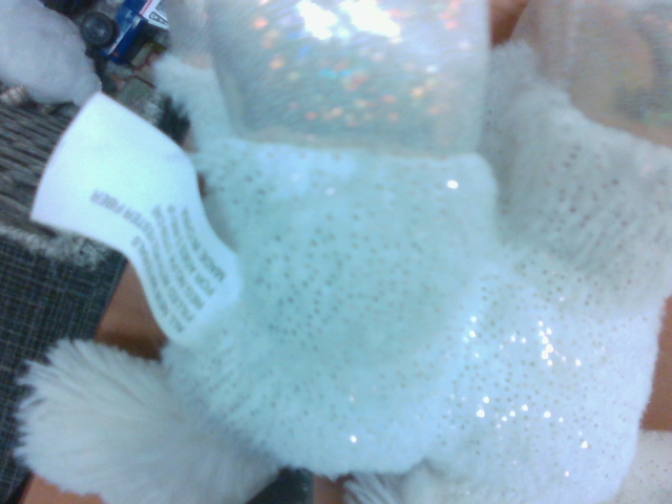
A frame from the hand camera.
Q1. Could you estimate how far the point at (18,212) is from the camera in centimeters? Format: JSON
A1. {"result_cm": 28.2}

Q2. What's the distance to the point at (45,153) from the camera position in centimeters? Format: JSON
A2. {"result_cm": 39.8}

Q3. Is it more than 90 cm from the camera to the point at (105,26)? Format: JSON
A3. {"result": false}

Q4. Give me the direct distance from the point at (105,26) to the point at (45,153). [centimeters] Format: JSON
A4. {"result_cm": 15.0}

